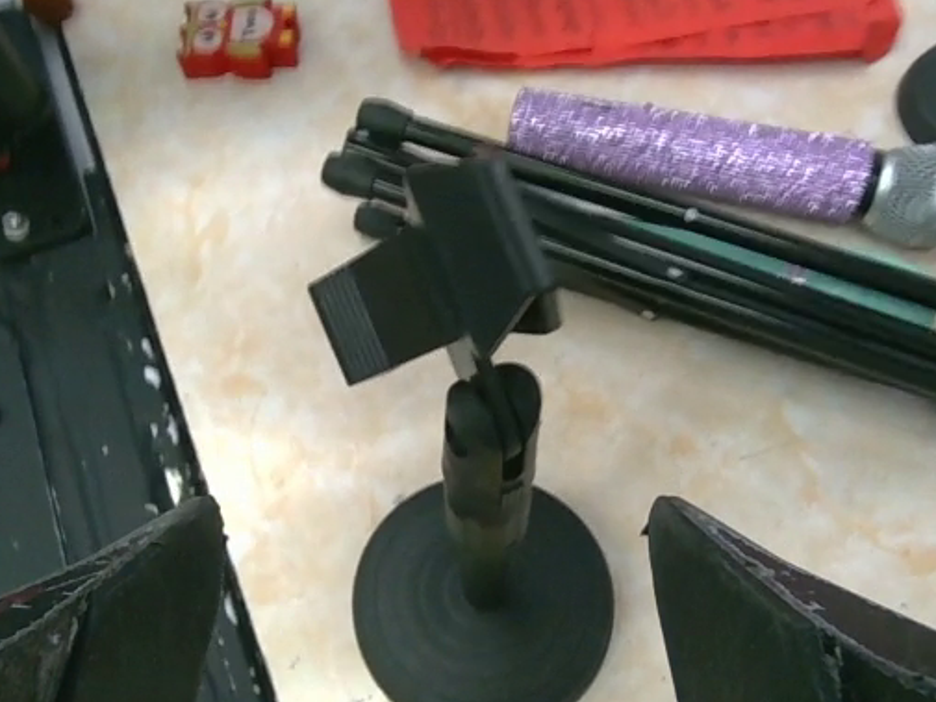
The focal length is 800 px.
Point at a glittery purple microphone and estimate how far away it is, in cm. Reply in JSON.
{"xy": [803, 175], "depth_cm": 39.8}
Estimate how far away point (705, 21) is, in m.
0.49
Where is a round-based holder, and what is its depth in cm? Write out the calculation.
Location: (482, 671)
Endpoints: (352, 605), (613, 620)
Size in the image = √((613 - 352)² + (620 - 605)²) = 261 px
Physical size ≈ 10.8 cm
Depth = focal length × physical size / size in the image = 800 × 10.8 / 261 = 33.1 cm
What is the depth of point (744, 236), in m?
0.35
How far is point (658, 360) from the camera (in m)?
0.39
